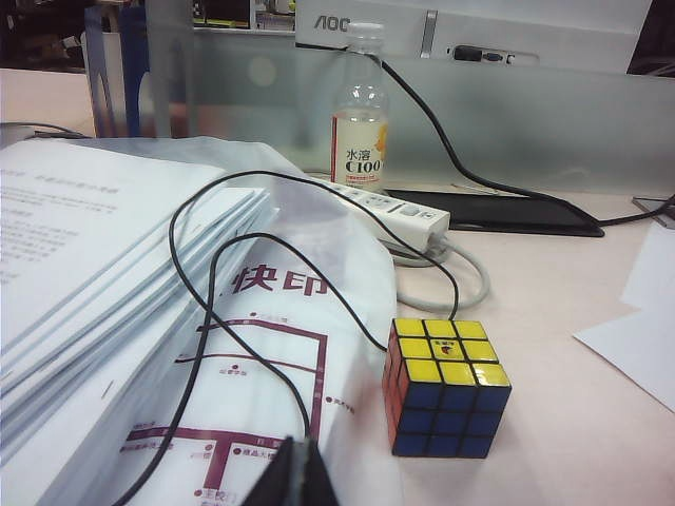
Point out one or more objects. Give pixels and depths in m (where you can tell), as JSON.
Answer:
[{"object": "white power strip", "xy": [392, 209], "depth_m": 0.486}, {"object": "bottle", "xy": [359, 127], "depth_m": 0.535}, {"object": "black cable", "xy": [213, 313]}]

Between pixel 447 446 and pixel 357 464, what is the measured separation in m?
0.053

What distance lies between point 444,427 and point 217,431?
0.402ft

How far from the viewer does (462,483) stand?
268mm

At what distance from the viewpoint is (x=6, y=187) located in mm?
365

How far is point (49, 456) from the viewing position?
19.1 centimetres

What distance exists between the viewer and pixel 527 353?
37.2 cm

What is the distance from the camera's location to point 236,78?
0.604 m

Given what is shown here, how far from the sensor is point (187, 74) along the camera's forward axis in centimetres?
57.2

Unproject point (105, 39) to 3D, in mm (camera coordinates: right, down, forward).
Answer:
(-252, -225, 504)

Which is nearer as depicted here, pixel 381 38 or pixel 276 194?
pixel 276 194

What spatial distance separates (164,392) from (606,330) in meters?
0.350

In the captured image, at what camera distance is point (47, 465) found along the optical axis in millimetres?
188

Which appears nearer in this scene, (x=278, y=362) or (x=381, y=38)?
(x=278, y=362)

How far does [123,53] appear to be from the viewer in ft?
1.446

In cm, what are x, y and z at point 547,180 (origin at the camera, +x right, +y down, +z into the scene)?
(29.4, -10.8, 70.3)

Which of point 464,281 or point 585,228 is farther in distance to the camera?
point 585,228

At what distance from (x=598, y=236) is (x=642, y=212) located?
5.30 inches
